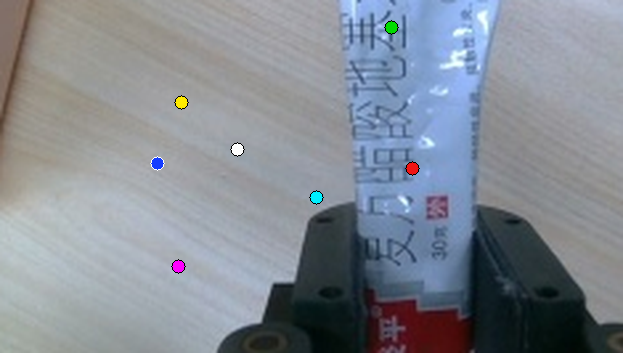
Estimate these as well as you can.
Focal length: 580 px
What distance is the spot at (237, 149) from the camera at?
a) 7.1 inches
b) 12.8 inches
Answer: a
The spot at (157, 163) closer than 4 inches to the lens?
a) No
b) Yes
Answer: a
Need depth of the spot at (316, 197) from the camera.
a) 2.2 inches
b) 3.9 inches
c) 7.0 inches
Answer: c
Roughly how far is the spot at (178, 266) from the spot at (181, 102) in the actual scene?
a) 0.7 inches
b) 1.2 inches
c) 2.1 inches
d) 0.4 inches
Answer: c
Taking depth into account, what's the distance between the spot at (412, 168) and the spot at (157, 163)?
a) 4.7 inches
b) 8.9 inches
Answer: a
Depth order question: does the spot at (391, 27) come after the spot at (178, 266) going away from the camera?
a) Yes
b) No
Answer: b
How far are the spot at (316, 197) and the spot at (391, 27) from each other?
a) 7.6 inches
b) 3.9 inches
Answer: b
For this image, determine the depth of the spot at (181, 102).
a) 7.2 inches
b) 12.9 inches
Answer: a
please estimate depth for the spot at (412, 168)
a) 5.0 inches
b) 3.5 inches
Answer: b
